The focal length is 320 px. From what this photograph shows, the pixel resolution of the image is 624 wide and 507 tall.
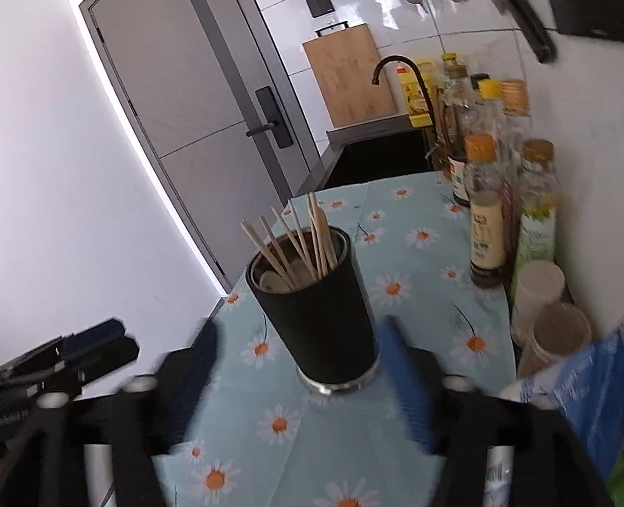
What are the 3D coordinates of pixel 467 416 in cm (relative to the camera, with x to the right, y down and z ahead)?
(4.1, 4.3, 6.8)

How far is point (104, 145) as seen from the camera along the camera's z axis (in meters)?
1.305

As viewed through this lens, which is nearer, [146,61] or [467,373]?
[467,373]

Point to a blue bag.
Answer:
[598,397]

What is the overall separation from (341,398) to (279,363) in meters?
0.109

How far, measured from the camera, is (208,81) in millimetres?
1196

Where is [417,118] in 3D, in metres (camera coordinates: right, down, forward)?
(0.382, -0.478, 1.006)

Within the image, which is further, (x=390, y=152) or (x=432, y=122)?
(x=390, y=152)

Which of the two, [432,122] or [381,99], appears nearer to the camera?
[432,122]

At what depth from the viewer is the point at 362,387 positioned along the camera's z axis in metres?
0.336

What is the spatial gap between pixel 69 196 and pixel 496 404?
1635mm

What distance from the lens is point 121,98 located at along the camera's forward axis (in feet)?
4.273

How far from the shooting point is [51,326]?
102.7 centimetres

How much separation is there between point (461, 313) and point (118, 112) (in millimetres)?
1794

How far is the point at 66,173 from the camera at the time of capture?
1123 millimetres

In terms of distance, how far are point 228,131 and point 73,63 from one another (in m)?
1.002

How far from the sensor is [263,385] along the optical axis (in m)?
0.386

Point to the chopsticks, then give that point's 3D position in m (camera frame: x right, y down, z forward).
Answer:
(295, 241), at (-0.018, -0.013, 0.343)

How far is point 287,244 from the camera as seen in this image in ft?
1.132
